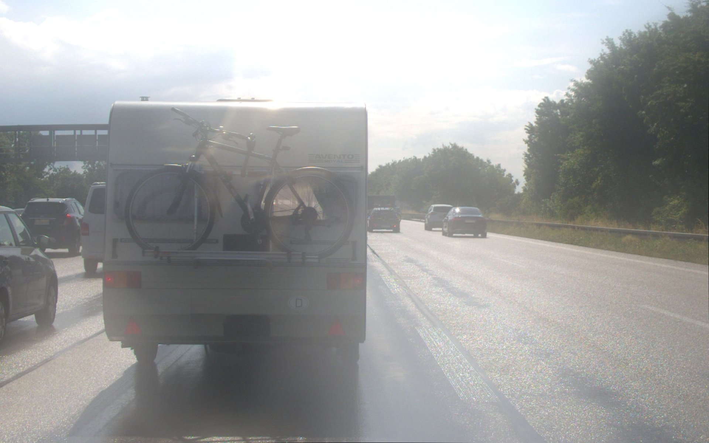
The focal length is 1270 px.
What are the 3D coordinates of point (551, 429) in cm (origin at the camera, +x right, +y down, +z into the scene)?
(135, 143, 858)

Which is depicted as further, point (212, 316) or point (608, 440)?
point (212, 316)

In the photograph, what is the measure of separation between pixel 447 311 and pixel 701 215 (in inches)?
1209

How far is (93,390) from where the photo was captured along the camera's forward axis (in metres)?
10.0

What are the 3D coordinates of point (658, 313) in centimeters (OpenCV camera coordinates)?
(438, 137, 1811)

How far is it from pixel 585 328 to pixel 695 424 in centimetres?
711

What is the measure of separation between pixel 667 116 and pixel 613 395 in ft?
132

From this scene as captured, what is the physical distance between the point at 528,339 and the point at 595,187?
58870 millimetres

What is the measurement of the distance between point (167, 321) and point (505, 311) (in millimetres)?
9006

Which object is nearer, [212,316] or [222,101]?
[212,316]

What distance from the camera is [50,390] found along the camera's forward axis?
1014cm

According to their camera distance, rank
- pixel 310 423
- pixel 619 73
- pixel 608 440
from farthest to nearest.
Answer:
pixel 619 73 > pixel 310 423 > pixel 608 440

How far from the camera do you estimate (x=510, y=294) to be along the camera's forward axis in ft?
70.2

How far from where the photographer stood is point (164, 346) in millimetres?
10170

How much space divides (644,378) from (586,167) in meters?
62.3

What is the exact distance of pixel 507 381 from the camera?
10.9 m

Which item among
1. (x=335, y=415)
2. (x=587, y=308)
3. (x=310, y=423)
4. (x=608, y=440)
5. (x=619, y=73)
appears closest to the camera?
(x=608, y=440)

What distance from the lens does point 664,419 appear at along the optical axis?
910 centimetres

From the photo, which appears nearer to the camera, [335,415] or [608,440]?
[608,440]

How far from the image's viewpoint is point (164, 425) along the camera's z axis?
10.0 metres

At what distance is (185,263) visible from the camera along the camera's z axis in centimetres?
974

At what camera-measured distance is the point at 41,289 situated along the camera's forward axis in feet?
40.3

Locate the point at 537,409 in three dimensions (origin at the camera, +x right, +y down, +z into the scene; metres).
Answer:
(1.37, 1.42, 9.37)
